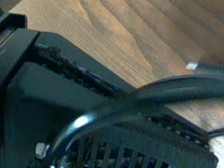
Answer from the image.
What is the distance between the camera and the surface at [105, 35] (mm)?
Approximately 285 millimeters.
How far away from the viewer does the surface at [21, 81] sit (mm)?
Approximately 107 millimeters.
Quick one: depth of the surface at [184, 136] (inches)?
Approximately 5.3 inches.
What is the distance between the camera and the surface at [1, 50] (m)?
Approximately 0.120 meters.
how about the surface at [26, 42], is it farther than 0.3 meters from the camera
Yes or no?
No.
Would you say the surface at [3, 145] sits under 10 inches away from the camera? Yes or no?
Yes.
